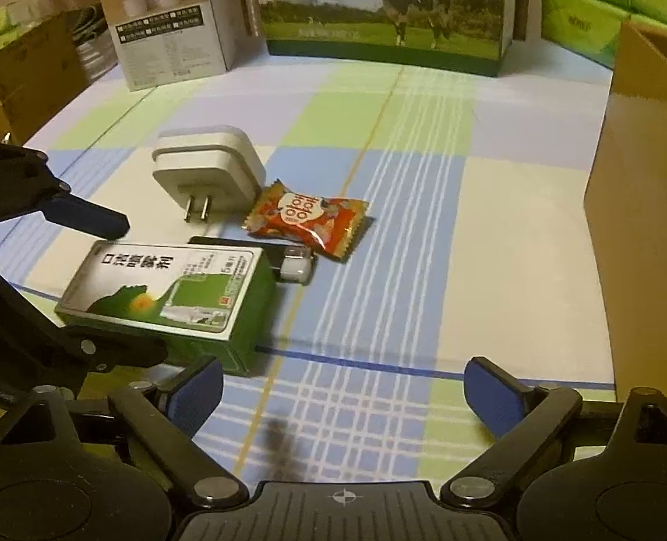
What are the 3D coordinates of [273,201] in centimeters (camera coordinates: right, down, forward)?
(-3.7, -4.2, 26.7)

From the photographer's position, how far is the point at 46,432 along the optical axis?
0.238ft

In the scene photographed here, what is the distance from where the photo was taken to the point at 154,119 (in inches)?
15.84

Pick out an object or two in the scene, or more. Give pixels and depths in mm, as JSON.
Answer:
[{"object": "white charger plug", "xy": [207, 170], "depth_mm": 239}, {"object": "white product box", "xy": [165, 7], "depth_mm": 387}, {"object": "green-and-white medicine box", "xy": [169, 297], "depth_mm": 202}, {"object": "red candy wrapper", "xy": [307, 219], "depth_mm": 250}, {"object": "black lighter", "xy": [286, 263], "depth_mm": 239}]

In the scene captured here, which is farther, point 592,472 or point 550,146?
point 550,146

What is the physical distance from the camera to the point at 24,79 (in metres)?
0.848

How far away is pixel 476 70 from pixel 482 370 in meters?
0.360

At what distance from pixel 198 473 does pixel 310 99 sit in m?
0.370

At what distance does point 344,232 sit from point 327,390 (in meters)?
0.092

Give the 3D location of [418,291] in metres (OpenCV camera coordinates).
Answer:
(0.044, 0.011, 0.226)

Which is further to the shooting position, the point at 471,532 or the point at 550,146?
the point at 550,146

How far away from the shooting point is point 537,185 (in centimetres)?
27.0

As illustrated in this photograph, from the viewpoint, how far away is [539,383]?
0.594 feet

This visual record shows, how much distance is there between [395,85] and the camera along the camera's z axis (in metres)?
0.386

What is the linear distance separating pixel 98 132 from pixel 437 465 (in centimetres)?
44.6

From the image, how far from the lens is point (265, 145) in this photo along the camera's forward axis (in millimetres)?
338

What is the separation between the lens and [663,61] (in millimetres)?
122

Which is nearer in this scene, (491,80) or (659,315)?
(659,315)
